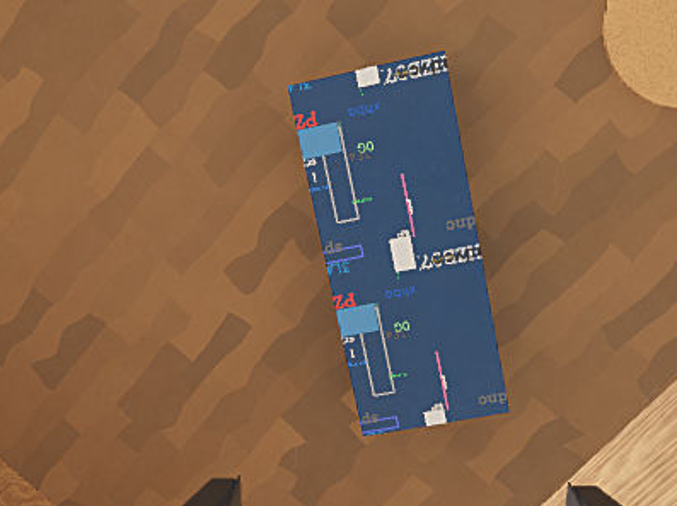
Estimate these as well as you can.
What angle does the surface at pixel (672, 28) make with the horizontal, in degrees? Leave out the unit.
0
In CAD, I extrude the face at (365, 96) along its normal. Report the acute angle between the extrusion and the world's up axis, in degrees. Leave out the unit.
0
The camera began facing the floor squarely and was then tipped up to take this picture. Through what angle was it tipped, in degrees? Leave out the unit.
9
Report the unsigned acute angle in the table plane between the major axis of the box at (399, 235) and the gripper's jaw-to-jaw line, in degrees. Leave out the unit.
77
